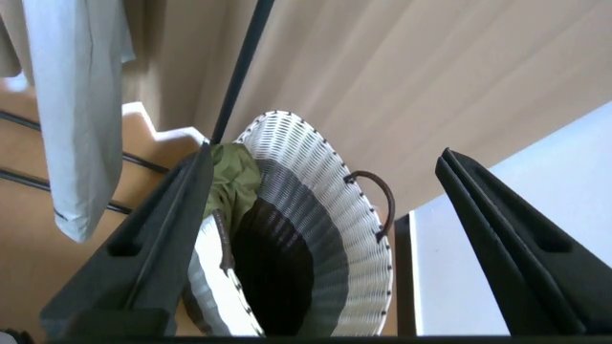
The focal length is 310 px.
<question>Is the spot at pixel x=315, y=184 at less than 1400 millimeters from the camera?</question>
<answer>Yes.</answer>
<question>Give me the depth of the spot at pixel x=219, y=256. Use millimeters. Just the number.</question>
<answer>475</answer>
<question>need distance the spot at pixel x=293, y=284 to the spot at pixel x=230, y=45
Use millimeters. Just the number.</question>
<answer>667</answer>
